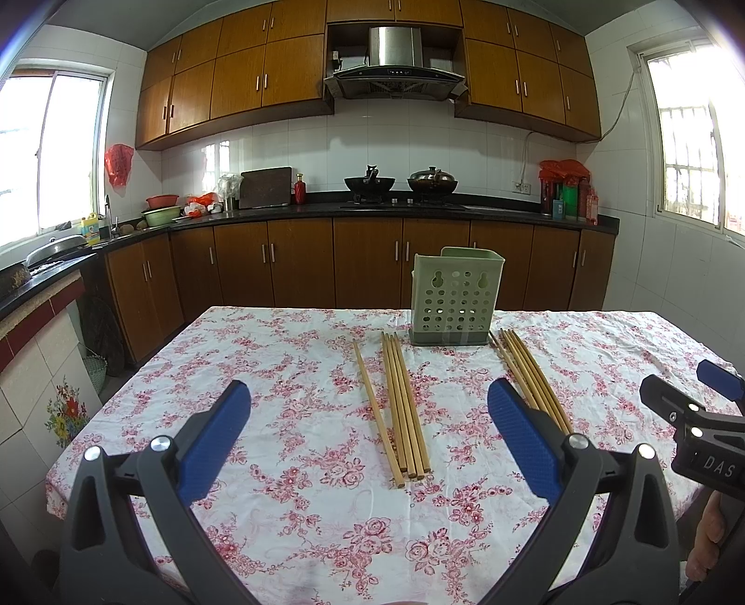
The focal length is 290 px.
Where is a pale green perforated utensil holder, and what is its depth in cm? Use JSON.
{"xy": [456, 284], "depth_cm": 39.5}
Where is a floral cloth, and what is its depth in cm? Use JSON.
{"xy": [303, 511], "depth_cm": 18.1}
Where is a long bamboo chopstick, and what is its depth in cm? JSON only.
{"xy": [366, 379], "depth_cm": 35.0}
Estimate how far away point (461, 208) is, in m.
1.587
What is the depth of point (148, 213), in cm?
166.0
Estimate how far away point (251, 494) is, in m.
0.189
